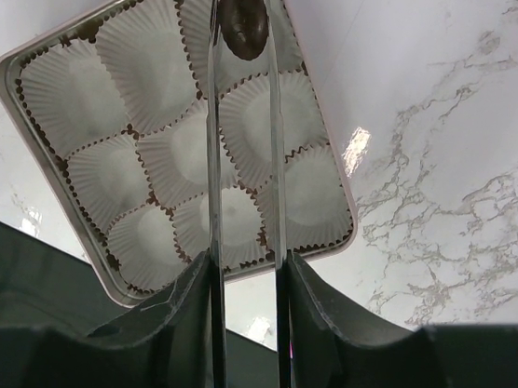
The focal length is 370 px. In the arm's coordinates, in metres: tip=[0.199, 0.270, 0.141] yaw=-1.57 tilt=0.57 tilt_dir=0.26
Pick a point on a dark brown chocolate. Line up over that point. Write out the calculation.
Dark brown chocolate: pixel (241, 6)
Where the gripper would land: (273, 195)
Offset right in the picture ≈ -0.009 m
Offset up in the picture ≈ 0.100 m
Picture right, in the arm's axes = (cos(yaw), sin(yaw)) = (cos(-1.57), sin(-1.57)) = (0.001, -1.000)
Picture up, in the arm's axes = (-sin(yaw), cos(yaw)) = (1.000, 0.001)
Move = offset right · picture right + offset up · picture up = -0.009 · (0.001, -1.000) + 0.100 · (1.000, 0.001) = (0.100, 0.009) m
New position = tip + move = (0.199, 0.270) + (0.100, 0.009) = (0.299, 0.279) m
Length of the move = √(0.100² + 0.009²) = 0.100 m
Lined up before moving (within 0.02 m)? 0.100 ≥ 0.02, so no
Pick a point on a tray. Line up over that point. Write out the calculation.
Tray: pixel (113, 201)
Where the gripper would land: (273, 195)
Offset right in the picture ≈ -0.126 m
Offset up in the picture ≈ -0.015 m
Picture right, in the arm's axes = (cos(yaw), sin(yaw)) = (cos(-1.57), sin(-1.57)) = (0.001, -1.000)
Picture up, in the arm's axes = (-sin(yaw), cos(yaw)) = (1.000, 0.001)
Move = offset right · picture right + offset up · picture up = -0.126 · (0.001, -1.000) + (-0.015) · (1.000, 0.001) = (-0.015, 0.126) m
New position = tip + move = (0.199, 0.270) + (-0.015, 0.126) = (0.184, 0.396) m
Length of the move = √((-0.015)² + 0.126²) = 0.127 m
Lined up before moving (within 0.02 m)? 0.127 ≥ 0.02, so no
